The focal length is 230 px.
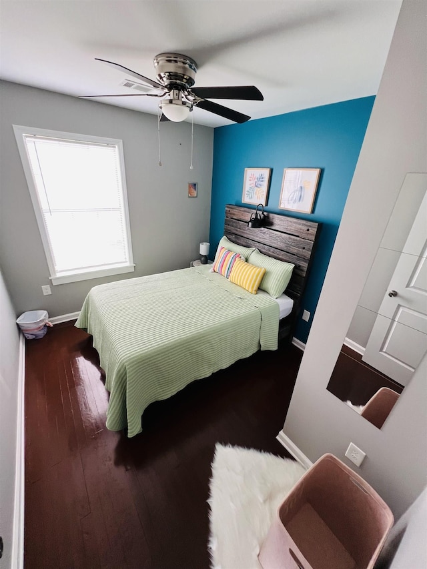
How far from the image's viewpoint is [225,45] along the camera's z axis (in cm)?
128

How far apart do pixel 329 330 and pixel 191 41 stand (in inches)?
70.7

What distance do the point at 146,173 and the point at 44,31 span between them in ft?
6.02

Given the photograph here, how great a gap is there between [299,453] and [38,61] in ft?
11.0

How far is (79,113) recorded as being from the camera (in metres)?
2.46

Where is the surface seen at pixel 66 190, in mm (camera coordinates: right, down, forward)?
(-1739, -1112, 2678)

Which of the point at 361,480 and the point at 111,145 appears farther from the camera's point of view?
the point at 111,145

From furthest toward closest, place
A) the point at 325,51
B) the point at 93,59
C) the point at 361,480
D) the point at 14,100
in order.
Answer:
the point at 14,100
the point at 93,59
the point at 325,51
the point at 361,480

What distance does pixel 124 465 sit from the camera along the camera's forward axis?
1.53 m

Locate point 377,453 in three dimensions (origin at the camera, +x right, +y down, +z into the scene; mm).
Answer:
(825, 850, 1141)

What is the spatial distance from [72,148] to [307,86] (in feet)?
8.14

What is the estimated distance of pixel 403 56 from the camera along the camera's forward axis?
84cm

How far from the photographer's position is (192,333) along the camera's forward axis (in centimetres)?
185

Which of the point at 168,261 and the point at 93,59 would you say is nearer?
the point at 93,59

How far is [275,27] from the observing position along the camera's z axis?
110 centimetres

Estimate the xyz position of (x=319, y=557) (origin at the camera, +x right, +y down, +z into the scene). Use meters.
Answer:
(0.52, 1.34, 1.11)

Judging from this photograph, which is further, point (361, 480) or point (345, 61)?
point (345, 61)

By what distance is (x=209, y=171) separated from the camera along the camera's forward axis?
3.62 metres

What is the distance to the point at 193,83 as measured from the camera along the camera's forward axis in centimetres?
149

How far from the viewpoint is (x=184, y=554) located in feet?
3.88

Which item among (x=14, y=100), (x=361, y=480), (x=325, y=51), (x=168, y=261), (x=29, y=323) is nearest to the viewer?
(x=361, y=480)

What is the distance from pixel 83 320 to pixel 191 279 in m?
1.30

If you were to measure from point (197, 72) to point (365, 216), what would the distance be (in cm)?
160
